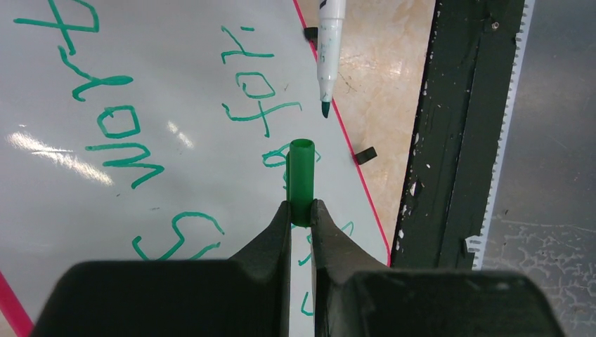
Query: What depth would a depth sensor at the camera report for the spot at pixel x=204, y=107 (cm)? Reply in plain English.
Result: It's about 22 centimeters away.
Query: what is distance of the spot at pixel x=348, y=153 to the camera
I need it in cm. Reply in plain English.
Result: Depth: 35 centimeters.
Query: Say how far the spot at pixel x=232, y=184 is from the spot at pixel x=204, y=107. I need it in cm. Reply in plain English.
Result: roughly 6 centimeters
